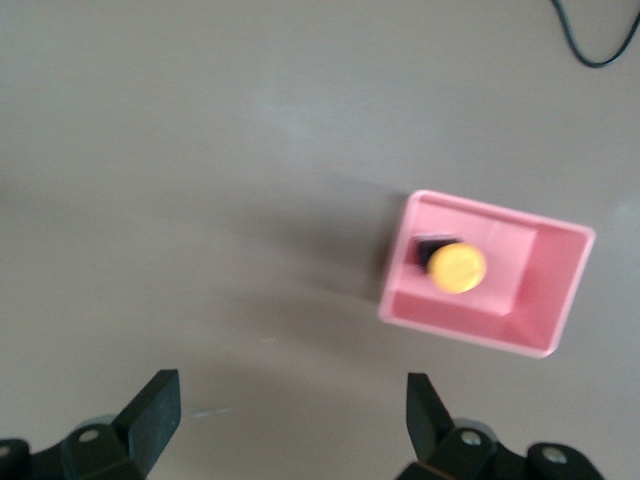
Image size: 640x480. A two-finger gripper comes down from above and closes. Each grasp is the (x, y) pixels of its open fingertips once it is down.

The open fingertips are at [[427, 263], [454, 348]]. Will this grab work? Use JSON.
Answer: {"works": false, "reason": "finger_hits_object"}

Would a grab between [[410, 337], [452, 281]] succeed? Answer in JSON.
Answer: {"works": false, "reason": "finger_hits_object"}

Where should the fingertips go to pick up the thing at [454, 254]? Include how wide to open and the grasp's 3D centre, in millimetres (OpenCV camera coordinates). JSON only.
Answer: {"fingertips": [[424, 287], [470, 231]], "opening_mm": 59, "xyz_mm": [103, 15, 318]}

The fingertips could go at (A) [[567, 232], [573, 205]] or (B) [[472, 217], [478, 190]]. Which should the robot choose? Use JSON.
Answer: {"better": "B", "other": "finger_hits_object"}

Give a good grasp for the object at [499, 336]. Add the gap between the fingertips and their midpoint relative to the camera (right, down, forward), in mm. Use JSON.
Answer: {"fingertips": [[457, 342], [467, 305]], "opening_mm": 36, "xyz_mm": [126, 74, 347]}

